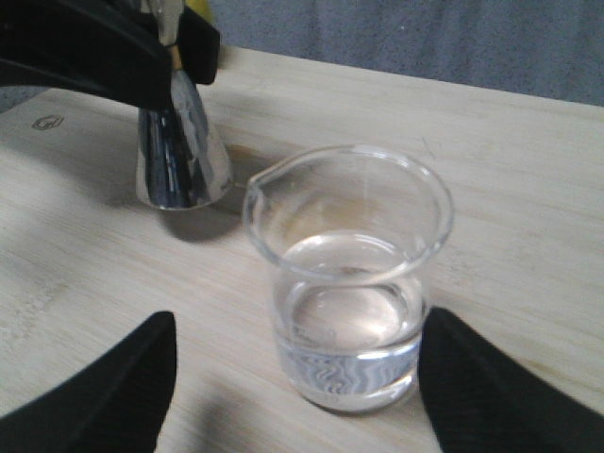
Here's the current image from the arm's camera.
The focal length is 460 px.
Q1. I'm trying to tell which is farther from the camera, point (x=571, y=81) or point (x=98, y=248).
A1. Point (x=571, y=81).

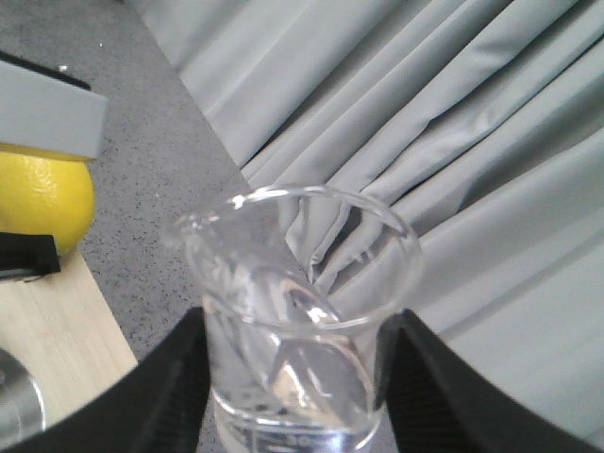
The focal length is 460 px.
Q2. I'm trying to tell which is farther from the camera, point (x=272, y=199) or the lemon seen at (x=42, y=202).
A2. The lemon seen at (x=42, y=202).

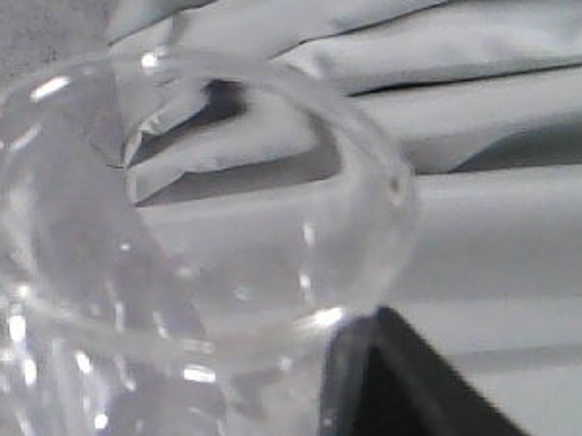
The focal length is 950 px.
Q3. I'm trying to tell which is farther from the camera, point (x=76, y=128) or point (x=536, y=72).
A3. Point (x=536, y=72).

